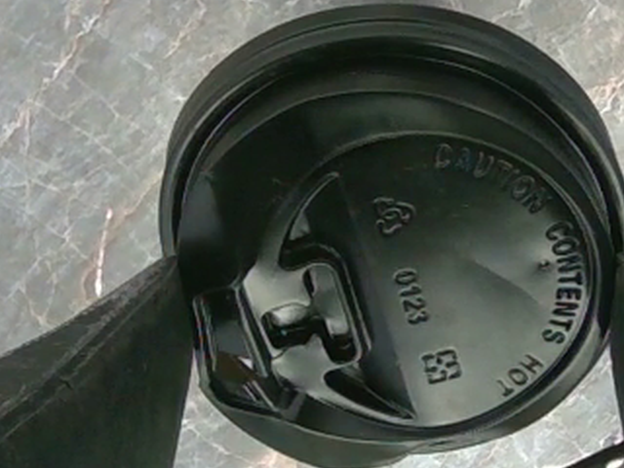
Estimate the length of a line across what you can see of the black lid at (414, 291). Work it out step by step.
Actual size ≈ 7.9 cm
Edges: (337, 10), (456, 445)
Size in pixels = √((456 - 337)² + (445 - 10)²) = 451 px
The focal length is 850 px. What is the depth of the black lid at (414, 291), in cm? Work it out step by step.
Depth = focal length · actual size / size in pixels = 850 · 7.9 / 451 = 14.9 cm
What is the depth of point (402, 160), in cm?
13.2
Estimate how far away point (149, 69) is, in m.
0.278
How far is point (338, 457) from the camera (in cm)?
16.0
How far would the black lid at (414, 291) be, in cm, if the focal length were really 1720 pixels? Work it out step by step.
Depth = focal length · actual size / size in pixels = 1720 · 7.9 / 451 = 30.1 cm
